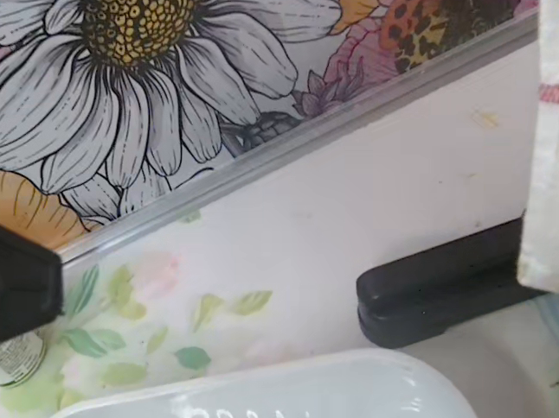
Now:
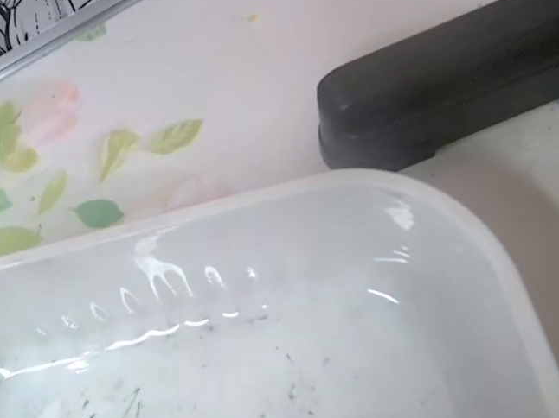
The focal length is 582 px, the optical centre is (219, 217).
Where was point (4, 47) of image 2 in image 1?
[115, 215]
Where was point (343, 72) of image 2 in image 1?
[375, 273]
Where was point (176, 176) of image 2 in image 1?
[250, 332]
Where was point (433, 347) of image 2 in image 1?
out of view
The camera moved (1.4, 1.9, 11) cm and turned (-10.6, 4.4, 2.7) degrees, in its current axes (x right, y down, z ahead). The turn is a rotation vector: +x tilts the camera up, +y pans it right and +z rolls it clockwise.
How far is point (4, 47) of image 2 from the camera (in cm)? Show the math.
In image 1: (115, 215)
Lens distortion: small, but non-square pixels can throw off triangulation
Depth ≈ 41.9 cm
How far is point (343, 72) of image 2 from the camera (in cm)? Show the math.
In image 1: (375, 273)
Lens distortion: small, but non-square pixels can throw off triangulation
Depth ≈ 24.3 cm
